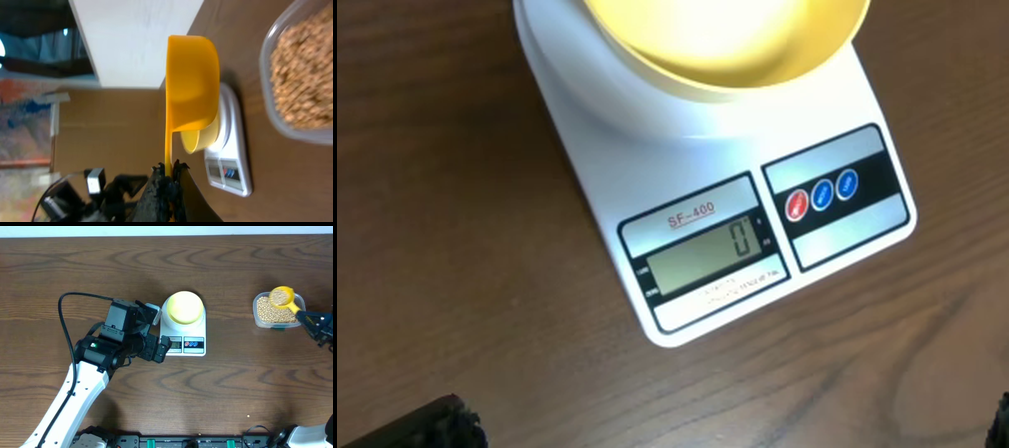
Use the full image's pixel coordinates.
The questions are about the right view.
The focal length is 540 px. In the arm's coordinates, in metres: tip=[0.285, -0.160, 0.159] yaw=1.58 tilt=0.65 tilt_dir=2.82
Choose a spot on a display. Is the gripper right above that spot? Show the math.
Display: pixel (708, 255)
Going straight down, the gripper lands at: (650, 368)
Error right in the image ≈ 0.023 m
Error up in the image ≈ 0.053 m
Image right, in the arm's axes = (cos(yaw), sin(yaw)) = (cos(1.58), sin(1.58)) = (-0.009, 1.000)
Image up, in the arm's axes = (-sin(yaw), cos(yaw)) = (-1.000, -0.009)
Move = error right × image right + error up × image up = 0.023 × (-0.009, 1.000) + 0.053 × (-1.000, -0.009) = (-0.053, 0.023) m
New position = tip + move = (0.285, -0.160) + (-0.053, 0.023) = (0.232, -0.137) m
Distance to move = √((-0.053)² + 0.023²) = 0.058 m
Lined up (within 0.02 m)? 0.058 ≥ 0.02, so no
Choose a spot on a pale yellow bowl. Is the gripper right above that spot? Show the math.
Pale yellow bowl: pixel (719, 15)
Going straight down, the gripper lands at: (650, 368)
Error right in the image ≈ 0.019 m
Error up in the image ≈ 0.154 m
Image right, in the arm's axes = (cos(yaw), sin(yaw)) = (cos(1.58), sin(1.58)) = (-0.009, 1.000)
Image up, in the arm's axes = (-sin(yaw), cos(yaw)) = (-1.000, -0.009)
Move = error right × image right + error up × image up = 0.019 × (-0.009, 1.000) + 0.154 × (-1.000, -0.009) = (-0.154, 0.018) m
New position = tip + move = (0.285, -0.160) + (-0.154, 0.018) = (0.131, -0.142) m
Distance to move = √((-0.154)² + 0.018²) = 0.155 m
Lined up (within 0.02 m)? 0.155 ≥ 0.02, so no
